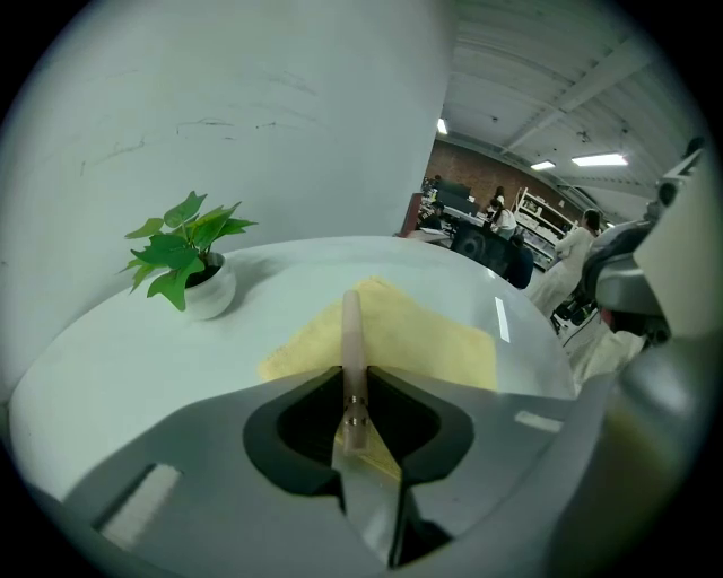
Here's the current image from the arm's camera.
Q1. Find the depth of the spot at (x=331, y=130). Use m. Number only.
A1. 0.334

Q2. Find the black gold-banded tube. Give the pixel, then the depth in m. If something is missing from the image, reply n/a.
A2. n/a

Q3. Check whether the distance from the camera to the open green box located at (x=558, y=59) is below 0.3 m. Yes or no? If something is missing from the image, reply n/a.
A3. n/a

Q4. Please determine how far apart the spot at (x=454, y=330) and the slim pale pink makeup stick located at (x=351, y=339) are. Use m. Number only. If something is missing from the image, reply n/a.
A4. 0.109

Q5. How far off is the spot at (x=260, y=277) from whoever took this picture in m? Number only.
A5. 0.185

